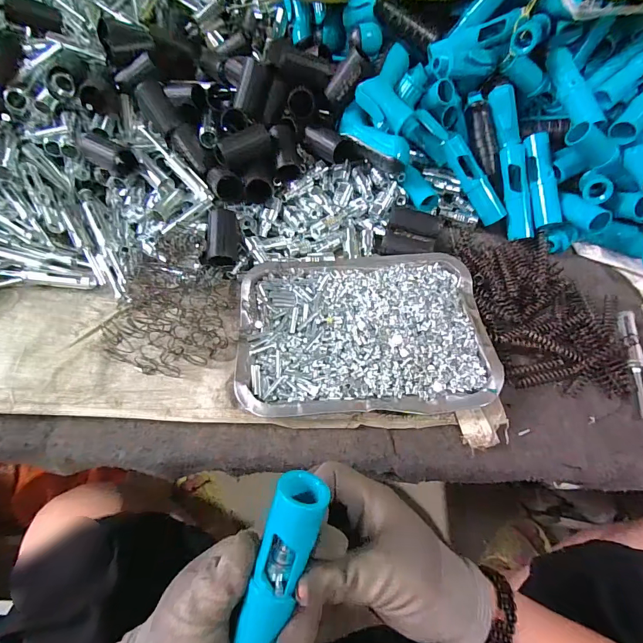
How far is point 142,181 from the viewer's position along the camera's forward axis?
1.651ft

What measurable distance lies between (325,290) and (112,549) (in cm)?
32.6

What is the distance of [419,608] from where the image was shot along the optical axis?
0.727 ft

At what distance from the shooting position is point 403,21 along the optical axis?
50.5 centimetres

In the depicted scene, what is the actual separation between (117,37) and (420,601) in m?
0.691

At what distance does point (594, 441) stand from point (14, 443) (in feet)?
1.740

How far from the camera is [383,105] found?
0.462 m

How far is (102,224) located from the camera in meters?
0.456

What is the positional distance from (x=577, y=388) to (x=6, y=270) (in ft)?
2.083

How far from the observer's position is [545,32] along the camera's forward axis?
48.9 cm

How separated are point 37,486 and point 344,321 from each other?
23.85 inches

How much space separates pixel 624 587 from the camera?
376mm

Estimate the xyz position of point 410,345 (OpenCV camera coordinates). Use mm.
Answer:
(87, 24, 373)

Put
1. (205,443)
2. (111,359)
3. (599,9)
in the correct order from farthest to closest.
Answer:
(599,9) > (111,359) > (205,443)

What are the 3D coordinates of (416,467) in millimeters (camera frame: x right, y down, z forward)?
(85, 131, 344)

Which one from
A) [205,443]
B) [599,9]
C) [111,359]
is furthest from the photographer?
[599,9]

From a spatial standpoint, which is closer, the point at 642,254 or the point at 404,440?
the point at 404,440

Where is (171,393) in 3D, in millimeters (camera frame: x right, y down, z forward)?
(-147, 71, 372)

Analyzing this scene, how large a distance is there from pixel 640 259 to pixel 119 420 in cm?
62.6

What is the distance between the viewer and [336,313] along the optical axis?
407mm

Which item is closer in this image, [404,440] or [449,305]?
[404,440]

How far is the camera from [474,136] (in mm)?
517

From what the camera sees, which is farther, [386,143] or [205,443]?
[386,143]
